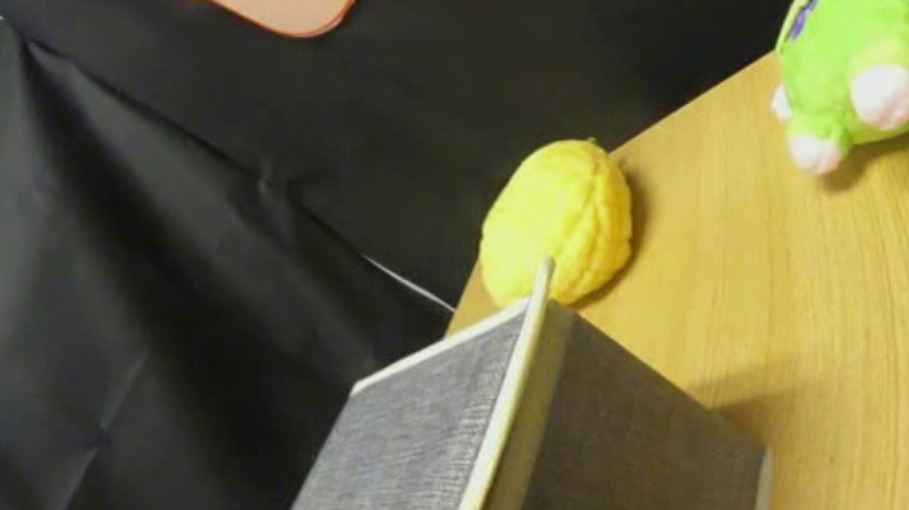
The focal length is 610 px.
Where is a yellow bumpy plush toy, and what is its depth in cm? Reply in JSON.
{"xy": [563, 206], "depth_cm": 48.5}
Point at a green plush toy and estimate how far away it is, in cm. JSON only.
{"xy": [876, 49], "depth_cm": 22.6}
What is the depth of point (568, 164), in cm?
50.4
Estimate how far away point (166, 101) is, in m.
1.021
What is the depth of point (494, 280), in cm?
53.8
